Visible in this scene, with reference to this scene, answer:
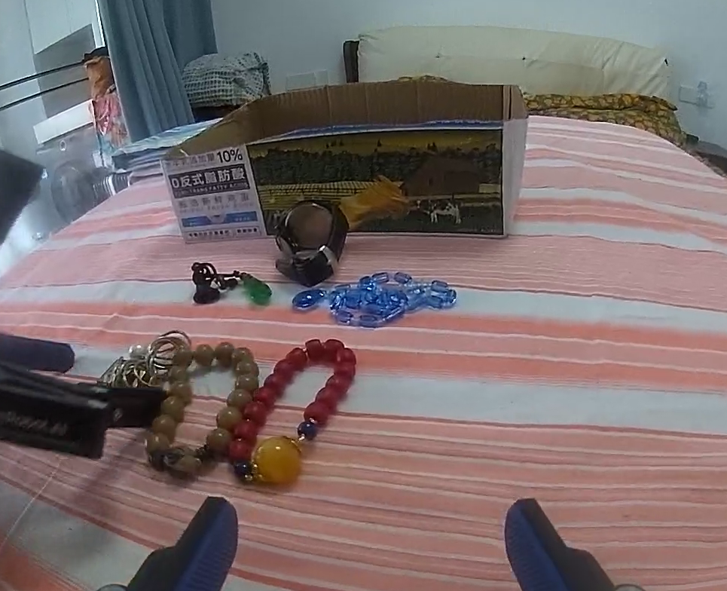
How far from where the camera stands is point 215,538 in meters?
0.090

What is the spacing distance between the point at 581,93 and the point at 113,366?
96.64 inches

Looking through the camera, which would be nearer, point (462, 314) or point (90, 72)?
point (462, 314)

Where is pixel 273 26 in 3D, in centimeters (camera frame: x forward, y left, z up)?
(235.9, 51.8, 160.0)

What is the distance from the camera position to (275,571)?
12.8 centimetres

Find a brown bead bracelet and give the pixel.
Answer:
(197, 406)

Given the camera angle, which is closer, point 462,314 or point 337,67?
point 462,314

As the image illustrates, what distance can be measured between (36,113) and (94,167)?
78.5 cm

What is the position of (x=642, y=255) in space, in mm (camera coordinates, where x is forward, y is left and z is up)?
(285, -195, 36)

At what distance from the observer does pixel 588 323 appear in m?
0.225

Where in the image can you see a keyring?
[152,358]

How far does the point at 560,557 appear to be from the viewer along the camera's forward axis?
0.077m

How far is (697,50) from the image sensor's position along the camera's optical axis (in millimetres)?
1848

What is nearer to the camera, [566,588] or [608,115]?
[566,588]

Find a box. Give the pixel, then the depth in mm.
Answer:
(377, 173), 320 mm

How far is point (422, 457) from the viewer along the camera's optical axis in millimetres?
163

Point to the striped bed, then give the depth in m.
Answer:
(641, 385), 0.181 m

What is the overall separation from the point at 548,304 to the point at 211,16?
9.575ft

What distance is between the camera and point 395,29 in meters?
2.184

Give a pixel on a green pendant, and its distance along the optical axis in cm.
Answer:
(260, 292), 28.1 cm

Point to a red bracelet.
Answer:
[301,393]

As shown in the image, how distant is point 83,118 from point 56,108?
33.5 cm

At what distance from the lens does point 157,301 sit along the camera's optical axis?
0.303 metres
